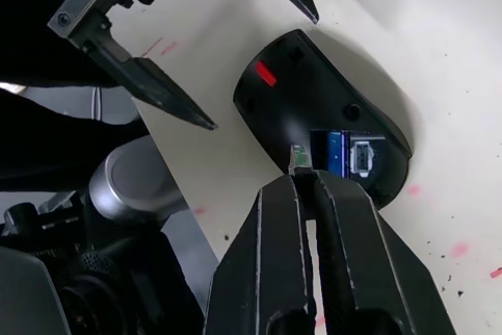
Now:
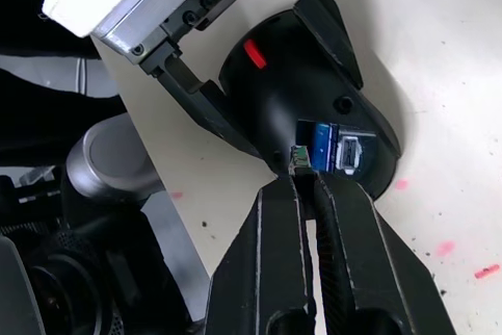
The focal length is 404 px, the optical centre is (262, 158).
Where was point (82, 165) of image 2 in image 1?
[104, 188]
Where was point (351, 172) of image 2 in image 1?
[366, 175]
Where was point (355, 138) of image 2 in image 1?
[367, 143]
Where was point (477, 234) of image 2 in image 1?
[490, 235]
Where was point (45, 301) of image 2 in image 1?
[73, 319]
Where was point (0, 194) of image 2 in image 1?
[24, 220]
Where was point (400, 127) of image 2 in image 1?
[410, 136]
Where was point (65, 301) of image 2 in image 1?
[92, 319]
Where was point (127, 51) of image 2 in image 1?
moved
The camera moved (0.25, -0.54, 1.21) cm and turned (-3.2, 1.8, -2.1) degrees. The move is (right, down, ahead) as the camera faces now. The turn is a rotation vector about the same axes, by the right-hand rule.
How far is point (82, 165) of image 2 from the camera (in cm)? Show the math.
Same point in image 1: (104, 188)
Lens distortion: small
Corrected for the turn = (104, 188) rotated by (3.2, -1.8, 2.1) degrees = (89, 160)
Parallax in x = 89 - 82 = 7 px, too small to triangulate
Estimated depth ≈ 41.2 cm
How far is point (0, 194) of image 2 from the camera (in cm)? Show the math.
Same point in image 1: (24, 220)
Lens distortion: small
Corrected for the turn = (24, 220) rotated by (3.2, -1.8, 2.1) degrees = (6, 189)
Parallax in x = 6 - 0 = 6 px, too small to triangulate
Estimated depth ≈ 67.1 cm
